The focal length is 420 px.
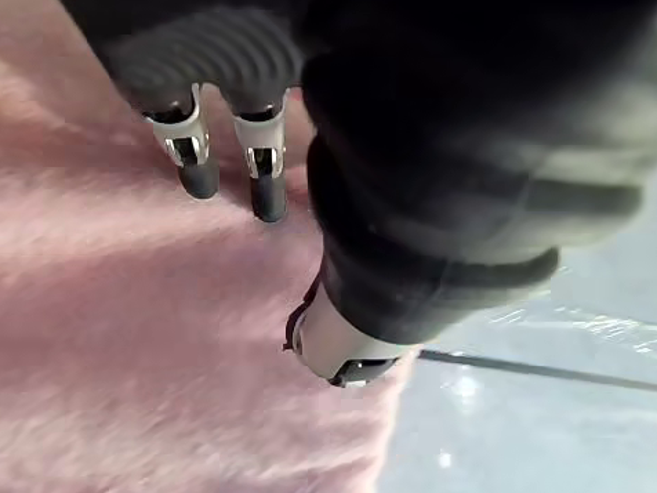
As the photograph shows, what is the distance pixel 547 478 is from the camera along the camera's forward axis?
299 mm

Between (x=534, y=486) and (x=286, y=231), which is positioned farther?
(x=534, y=486)

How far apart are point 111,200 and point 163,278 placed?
32 millimetres

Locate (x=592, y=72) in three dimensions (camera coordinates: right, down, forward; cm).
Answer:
(2.7, -1.8, 4.5)

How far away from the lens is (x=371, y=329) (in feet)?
0.294

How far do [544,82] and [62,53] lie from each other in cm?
13.6

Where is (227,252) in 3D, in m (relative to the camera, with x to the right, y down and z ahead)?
(-0.038, 0.002, 0.155)

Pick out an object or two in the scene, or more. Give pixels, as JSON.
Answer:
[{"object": "pink towel", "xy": [75, 340]}]

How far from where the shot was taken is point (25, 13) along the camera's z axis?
12.5 cm

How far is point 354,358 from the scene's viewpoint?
0.108 meters

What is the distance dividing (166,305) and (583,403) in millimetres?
301

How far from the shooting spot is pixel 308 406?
0.559 ft

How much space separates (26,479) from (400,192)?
16.3cm

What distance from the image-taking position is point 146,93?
0.091 m

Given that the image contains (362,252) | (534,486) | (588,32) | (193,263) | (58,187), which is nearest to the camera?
(588,32)

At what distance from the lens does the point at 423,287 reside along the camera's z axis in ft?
0.232

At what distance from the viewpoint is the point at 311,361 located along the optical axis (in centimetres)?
12.7

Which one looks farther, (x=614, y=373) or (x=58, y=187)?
(x=614, y=373)
